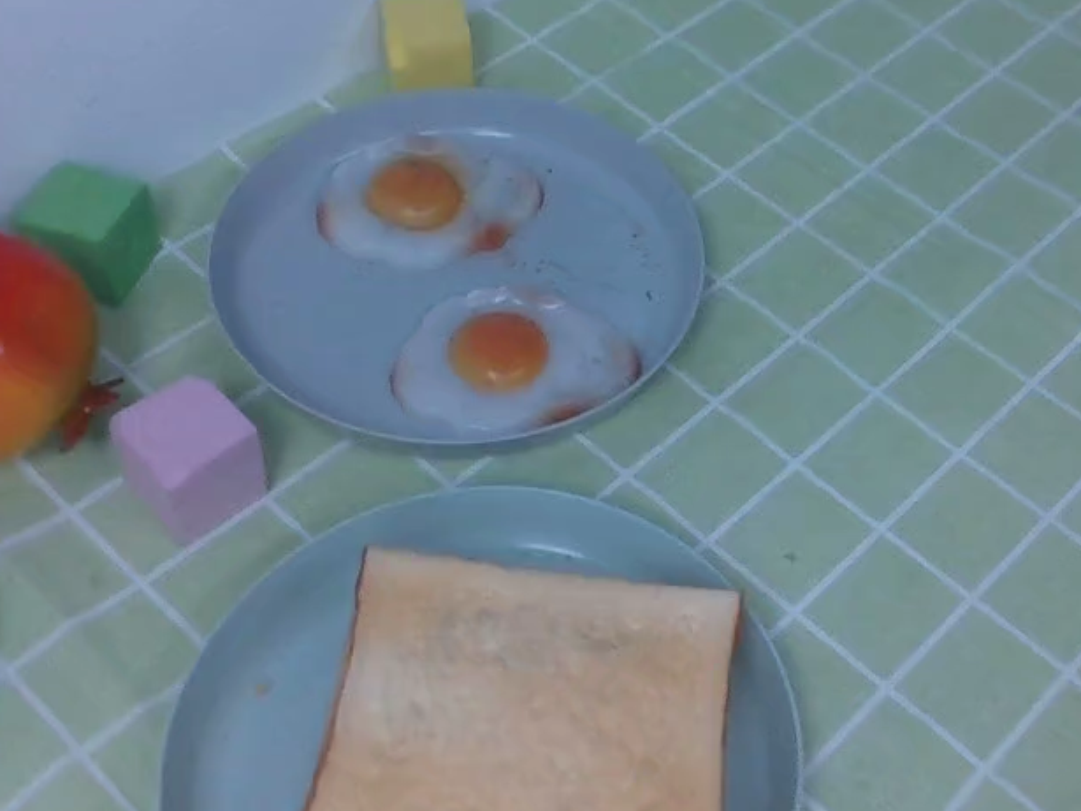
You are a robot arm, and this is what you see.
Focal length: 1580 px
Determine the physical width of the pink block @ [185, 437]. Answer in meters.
Something like 0.041 meters.

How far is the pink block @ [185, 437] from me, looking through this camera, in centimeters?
The depth is 51.2 centimeters.

